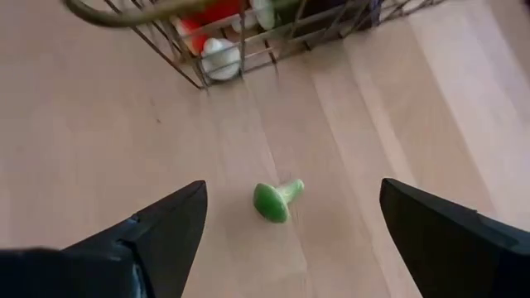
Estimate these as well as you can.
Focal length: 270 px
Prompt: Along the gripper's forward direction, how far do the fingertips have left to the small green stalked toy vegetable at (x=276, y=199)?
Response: It's 53 millimeters.

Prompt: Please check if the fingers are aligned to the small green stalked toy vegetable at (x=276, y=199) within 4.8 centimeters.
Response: yes

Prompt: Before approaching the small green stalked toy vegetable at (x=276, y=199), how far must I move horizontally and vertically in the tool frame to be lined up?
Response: It's 3 millimeters left and 34 millimeters down.

